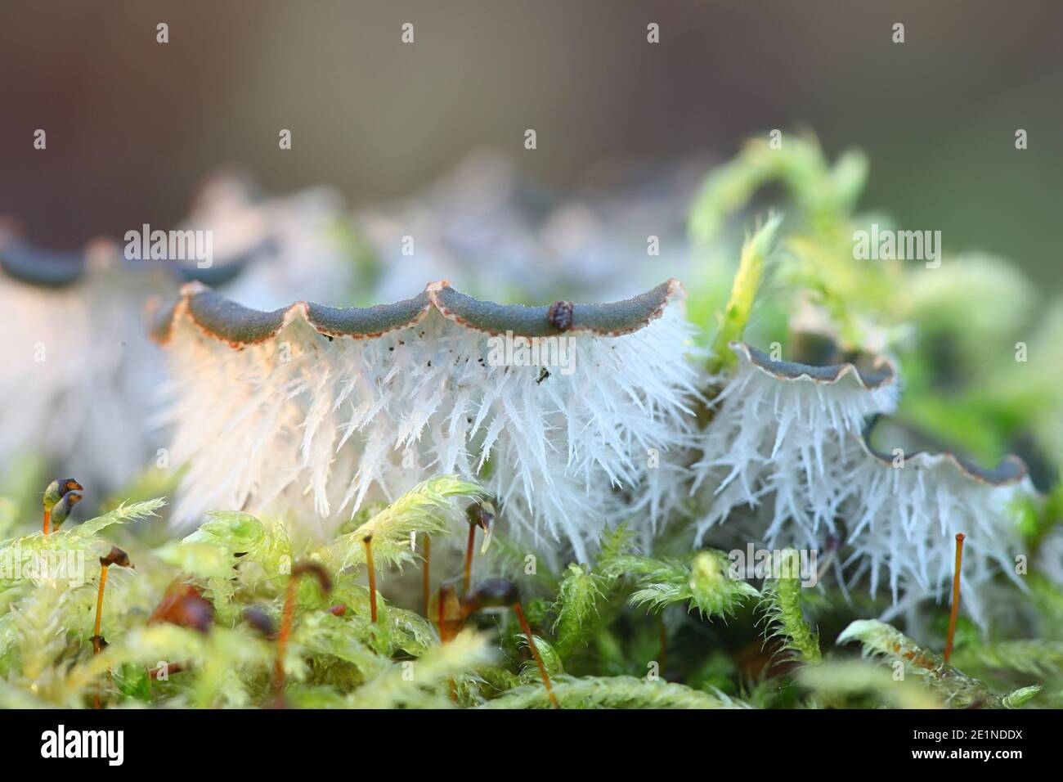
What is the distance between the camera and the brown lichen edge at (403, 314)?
54 mm or so.
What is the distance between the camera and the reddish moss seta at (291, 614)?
55 mm or so.
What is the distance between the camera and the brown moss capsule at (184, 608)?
57 mm or so.
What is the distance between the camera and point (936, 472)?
63 mm or so.
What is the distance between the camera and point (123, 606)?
58 mm or so.
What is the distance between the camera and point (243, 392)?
63 mm or so.
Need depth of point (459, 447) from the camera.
Approximately 60 mm.
